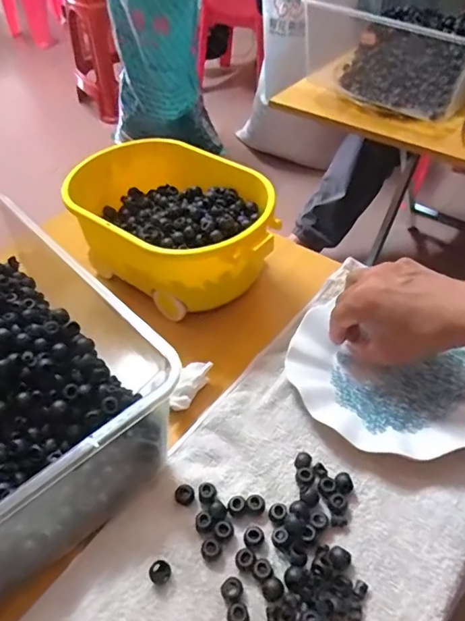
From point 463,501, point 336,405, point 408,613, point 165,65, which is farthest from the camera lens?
point 165,65

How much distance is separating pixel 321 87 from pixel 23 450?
2.505ft

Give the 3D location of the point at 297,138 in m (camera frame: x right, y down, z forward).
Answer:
(0.221, -0.582, 1.672)

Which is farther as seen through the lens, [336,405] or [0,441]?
[336,405]

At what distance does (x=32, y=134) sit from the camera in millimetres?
2014

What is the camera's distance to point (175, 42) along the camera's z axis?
1.377 meters

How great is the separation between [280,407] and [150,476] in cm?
12.9

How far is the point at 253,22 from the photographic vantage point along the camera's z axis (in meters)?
1.951

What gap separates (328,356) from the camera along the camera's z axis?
0.482 metres

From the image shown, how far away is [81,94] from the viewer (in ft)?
6.775

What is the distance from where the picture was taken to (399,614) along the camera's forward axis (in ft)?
1.105

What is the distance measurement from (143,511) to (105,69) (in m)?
1.879

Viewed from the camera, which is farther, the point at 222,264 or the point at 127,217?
the point at 127,217

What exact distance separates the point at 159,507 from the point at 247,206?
0.324m

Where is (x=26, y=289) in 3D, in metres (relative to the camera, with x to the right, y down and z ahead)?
(-0.197, -0.020, 0.471)

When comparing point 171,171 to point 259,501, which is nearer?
point 259,501

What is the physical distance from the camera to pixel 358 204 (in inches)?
45.11

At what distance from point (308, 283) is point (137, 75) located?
3.853ft

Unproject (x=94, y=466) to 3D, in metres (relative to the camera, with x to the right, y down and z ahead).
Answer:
(-0.102, 0.116, 0.366)

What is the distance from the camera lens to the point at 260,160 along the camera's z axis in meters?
1.798

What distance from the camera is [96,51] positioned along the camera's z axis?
1828 millimetres

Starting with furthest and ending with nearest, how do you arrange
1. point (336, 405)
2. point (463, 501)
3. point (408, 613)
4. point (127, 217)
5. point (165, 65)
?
1. point (165, 65)
2. point (127, 217)
3. point (336, 405)
4. point (463, 501)
5. point (408, 613)

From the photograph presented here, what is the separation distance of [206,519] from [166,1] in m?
1.332
